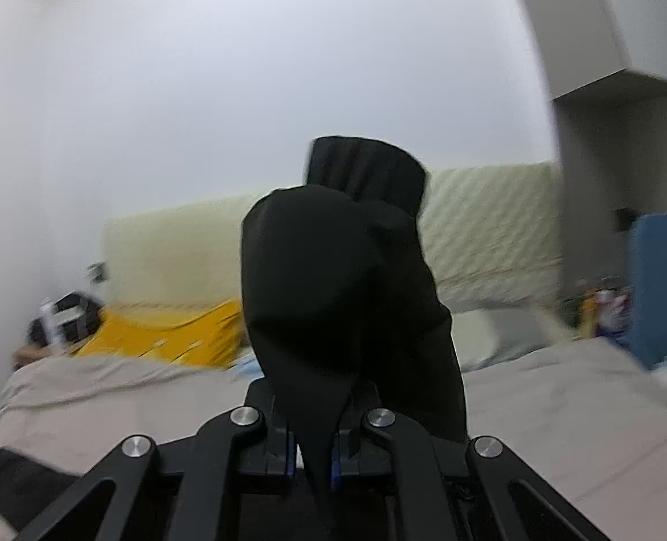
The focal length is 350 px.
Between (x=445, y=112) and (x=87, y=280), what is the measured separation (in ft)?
5.59

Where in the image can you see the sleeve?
[342,283]

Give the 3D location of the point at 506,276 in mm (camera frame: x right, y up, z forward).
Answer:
(585, -25, 1082)

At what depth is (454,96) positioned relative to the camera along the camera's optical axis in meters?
1.08

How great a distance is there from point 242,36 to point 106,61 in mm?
705

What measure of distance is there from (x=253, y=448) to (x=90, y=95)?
1790mm

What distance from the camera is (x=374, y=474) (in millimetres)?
67

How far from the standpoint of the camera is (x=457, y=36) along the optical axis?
1.03 meters

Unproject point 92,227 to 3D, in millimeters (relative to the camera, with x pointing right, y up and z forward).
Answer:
(-1093, 191, 1315)

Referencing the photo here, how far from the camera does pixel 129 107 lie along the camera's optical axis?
1.19 meters

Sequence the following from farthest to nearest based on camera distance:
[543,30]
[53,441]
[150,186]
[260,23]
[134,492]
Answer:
1. [150,186]
2. [260,23]
3. [543,30]
4. [53,441]
5. [134,492]

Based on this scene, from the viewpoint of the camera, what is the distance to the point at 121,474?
0.05 meters

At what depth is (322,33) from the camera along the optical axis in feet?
3.52

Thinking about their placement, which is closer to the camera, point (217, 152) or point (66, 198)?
point (217, 152)

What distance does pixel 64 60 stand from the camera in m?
1.15

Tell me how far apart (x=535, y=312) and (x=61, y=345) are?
165.5cm

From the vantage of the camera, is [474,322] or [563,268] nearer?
[474,322]

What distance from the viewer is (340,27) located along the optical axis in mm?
1061
